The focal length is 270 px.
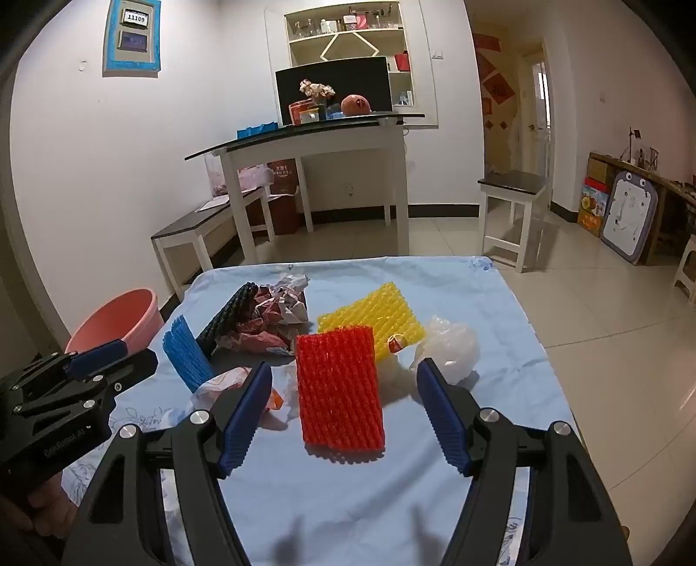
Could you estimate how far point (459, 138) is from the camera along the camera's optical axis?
1.655 meters

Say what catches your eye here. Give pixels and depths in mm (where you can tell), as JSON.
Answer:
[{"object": "yellow foam net", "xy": [370, 313]}, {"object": "stool", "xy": [511, 213], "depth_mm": 1795}, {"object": "red foam net", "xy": [337, 387]}]

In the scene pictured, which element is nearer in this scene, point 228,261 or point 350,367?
point 350,367

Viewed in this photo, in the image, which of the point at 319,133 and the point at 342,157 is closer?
the point at 319,133

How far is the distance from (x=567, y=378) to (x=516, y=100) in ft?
10.947

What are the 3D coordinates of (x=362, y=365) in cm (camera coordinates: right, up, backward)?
(1.1, -5.0, -18.4)

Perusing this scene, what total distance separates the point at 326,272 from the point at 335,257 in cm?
119.5

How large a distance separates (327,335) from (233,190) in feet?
2.932

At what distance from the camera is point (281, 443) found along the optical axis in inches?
7.65

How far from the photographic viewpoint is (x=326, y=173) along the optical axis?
1.914 meters

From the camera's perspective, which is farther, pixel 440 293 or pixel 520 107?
pixel 520 107

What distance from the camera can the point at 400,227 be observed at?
92.7cm

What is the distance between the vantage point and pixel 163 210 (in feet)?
3.706

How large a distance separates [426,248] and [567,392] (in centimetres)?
116.4

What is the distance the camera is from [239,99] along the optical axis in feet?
5.104

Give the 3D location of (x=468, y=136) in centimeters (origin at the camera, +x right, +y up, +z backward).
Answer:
(93.3, 121.5, -163.0)

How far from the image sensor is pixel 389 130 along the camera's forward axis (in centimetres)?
72.2

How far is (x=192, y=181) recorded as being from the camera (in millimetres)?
1355
